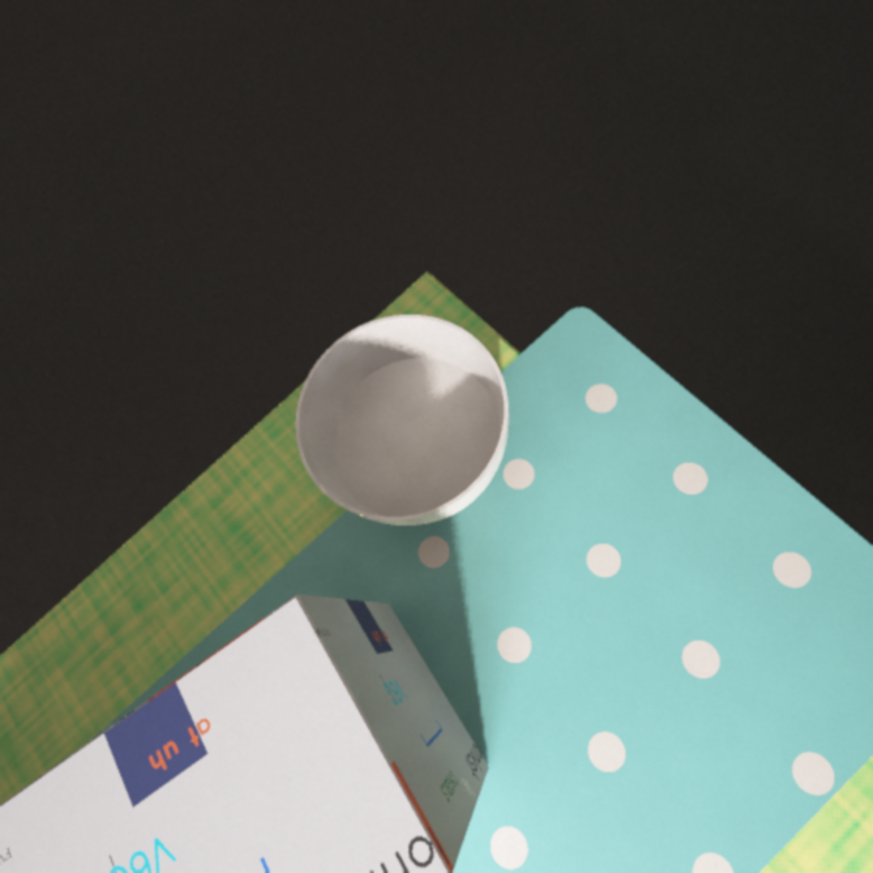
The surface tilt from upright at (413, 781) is 0°.
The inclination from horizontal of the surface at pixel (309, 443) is 87°.
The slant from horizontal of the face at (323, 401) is 84°.
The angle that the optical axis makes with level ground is 70°.
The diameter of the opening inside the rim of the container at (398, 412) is 9.9 centimeters.
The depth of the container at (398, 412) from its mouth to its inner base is 3.8 centimeters.
